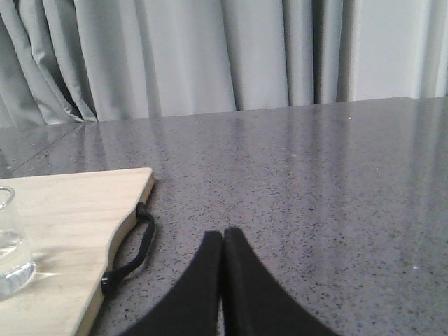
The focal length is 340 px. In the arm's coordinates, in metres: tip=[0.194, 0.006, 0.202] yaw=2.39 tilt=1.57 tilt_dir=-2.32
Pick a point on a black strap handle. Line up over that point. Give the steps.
Black strap handle: at (145, 242)
Spot straight below the gripper: below the image
Offset right in the image ≈ -0.071 m
Offset up in the image ≈ 0.140 m
Image right, in the arm's axes = (cos(yaw), sin(yaw)) = (cos(2.39), sin(2.39)) = (-0.731, 0.683)
Image up, in the arm's axes = (-sin(yaw), cos(yaw)) = (-0.683, -0.731)
Move = offset right * image right + offset up * image up = -0.071 * (-0.731, 0.683) + 0.140 * (-0.683, -0.731) = (-0.044, -0.151) m
Target = tip + move = (0.194, 0.006) + (-0.044, -0.151) = (0.150, -0.145) m
Distance to move = sqrt((-0.044)^2 + (-0.151)^2) = 0.157 m
Lined up already (within 0.02 m)? 0.157 >= 0.02, so no
